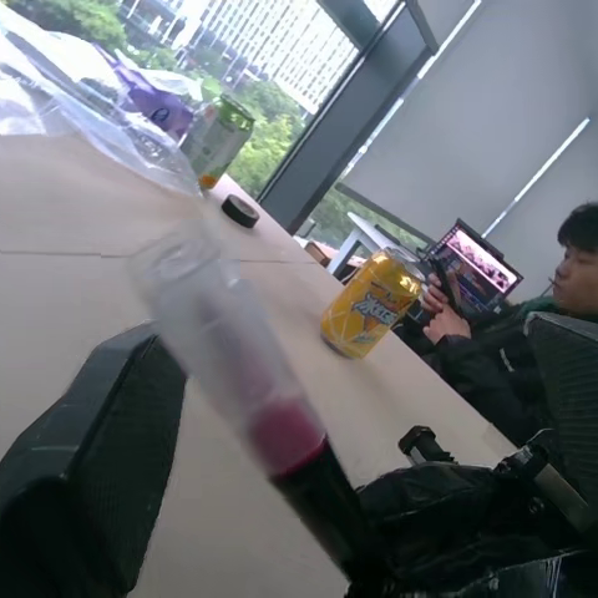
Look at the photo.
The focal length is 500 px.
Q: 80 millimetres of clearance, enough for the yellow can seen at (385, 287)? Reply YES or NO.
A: YES
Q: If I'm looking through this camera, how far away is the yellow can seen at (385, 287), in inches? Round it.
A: 19 inches
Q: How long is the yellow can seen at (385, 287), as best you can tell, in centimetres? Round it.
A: 11 centimetres
